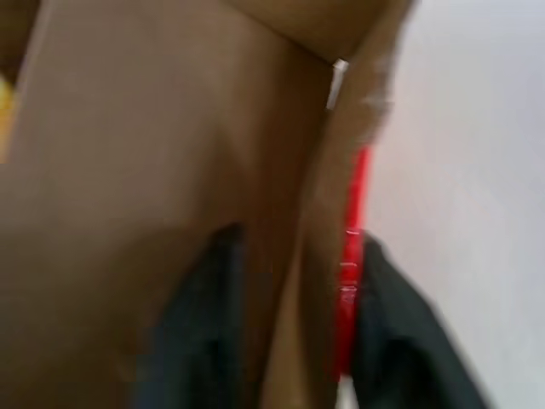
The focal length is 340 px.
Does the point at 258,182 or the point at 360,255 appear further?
the point at 258,182

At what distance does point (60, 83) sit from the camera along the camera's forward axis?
0.084 metres

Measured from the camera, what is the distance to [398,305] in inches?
2.47

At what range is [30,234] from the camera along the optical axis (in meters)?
0.080

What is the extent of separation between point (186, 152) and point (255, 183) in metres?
0.024

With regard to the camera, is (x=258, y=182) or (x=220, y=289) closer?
(x=220, y=289)

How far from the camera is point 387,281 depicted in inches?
2.59

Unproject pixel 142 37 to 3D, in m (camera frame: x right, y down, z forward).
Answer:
(-0.037, -0.049, 0.098)

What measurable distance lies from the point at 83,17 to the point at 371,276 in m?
0.096

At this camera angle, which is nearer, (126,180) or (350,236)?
(350,236)

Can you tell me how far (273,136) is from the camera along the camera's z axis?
114 mm

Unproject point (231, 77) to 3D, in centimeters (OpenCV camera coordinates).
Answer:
(-1.2, -4.2, 11.3)

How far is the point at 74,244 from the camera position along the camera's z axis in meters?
0.084

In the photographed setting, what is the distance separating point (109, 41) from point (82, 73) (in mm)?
13

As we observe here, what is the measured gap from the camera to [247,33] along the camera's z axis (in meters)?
0.117

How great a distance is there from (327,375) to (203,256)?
3.6cm

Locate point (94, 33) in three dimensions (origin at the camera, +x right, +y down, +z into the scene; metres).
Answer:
(-0.046, -0.046, 0.089)

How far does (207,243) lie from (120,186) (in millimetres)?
29

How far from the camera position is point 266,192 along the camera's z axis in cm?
10.8

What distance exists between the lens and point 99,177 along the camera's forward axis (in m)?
0.089
